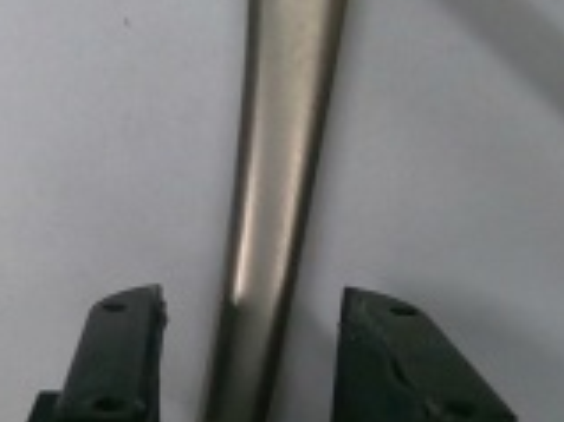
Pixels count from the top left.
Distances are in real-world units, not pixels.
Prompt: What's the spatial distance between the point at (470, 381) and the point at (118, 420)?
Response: approx 3.4 cm

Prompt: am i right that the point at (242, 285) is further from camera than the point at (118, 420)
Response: Yes

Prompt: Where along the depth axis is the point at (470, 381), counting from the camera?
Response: I'd estimate 7.7 cm.

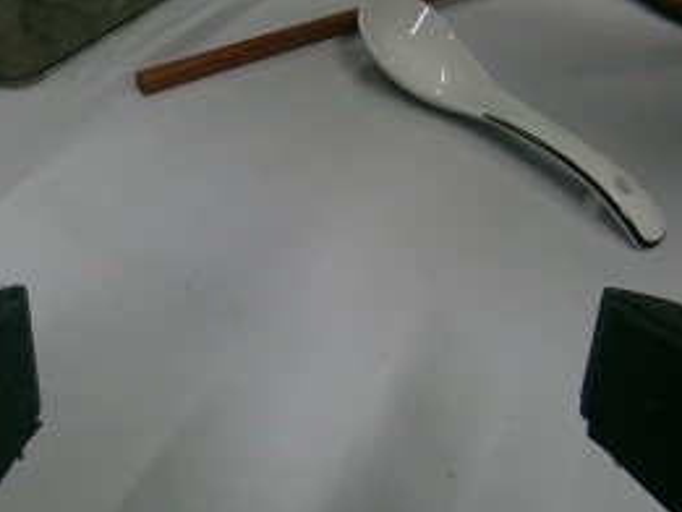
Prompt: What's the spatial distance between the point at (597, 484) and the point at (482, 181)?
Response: approx 10.2 cm

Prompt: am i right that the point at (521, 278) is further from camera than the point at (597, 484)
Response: Yes

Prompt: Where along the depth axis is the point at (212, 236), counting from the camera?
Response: I'd estimate 16.4 cm.

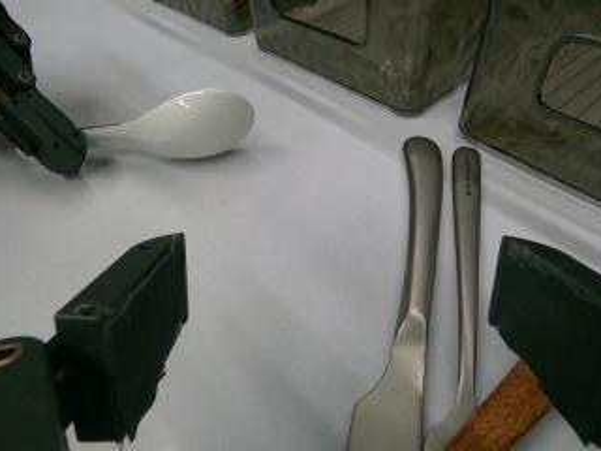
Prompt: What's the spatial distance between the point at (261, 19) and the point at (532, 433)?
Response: approx 27.8 cm

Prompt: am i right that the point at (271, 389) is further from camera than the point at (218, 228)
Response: No

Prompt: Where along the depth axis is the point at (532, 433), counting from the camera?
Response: I'd estimate 11.9 cm.

